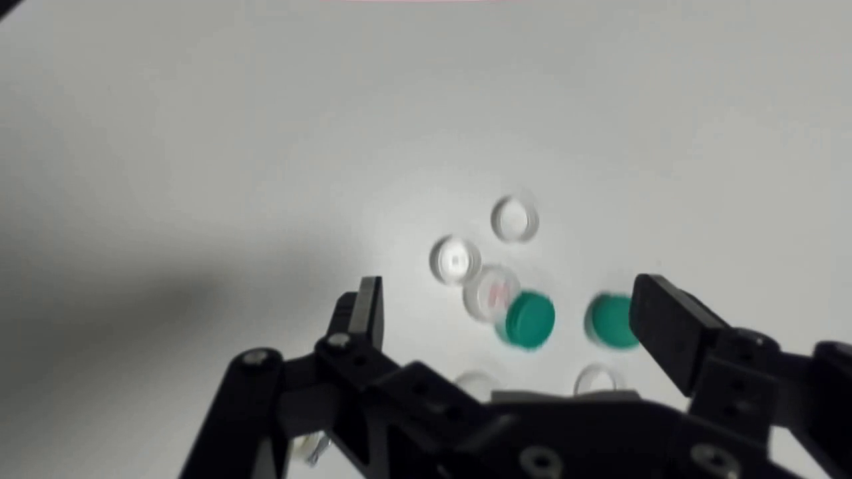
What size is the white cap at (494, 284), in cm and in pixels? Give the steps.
Actual size ~ 4.1 cm
Opposite edges: (476, 318), (505, 266)
Size in the image = sqrt((505 - 476)**2 + (318 - 266)**2) = 60 px
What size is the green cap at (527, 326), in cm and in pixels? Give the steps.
Actual size ~ 3.9 cm
Opposite edges: (521, 347), (539, 293)
Size in the image = sqrt((539 - 521)**2 + (347 - 293)**2) = 57 px
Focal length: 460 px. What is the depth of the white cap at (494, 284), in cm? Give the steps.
Depth = focal length * actual size / size in the image = 460 * 4.1 / 60 = 31.4 cm
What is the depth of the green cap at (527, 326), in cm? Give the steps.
Depth = focal length * actual size / size in the image = 460 * 3.9 / 57 = 31.5 cm
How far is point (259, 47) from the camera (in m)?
0.270
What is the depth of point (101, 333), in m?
0.238
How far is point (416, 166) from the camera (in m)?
0.304
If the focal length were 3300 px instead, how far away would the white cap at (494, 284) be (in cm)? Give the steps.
Depth = focal length * actual size / size in the image = 3300 * 4.1 / 60 = 225.5 cm
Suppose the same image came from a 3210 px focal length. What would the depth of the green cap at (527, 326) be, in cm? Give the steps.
Depth = focal length * actual size / size in the image = 3210 * 3.9 / 57 = 219.6 cm
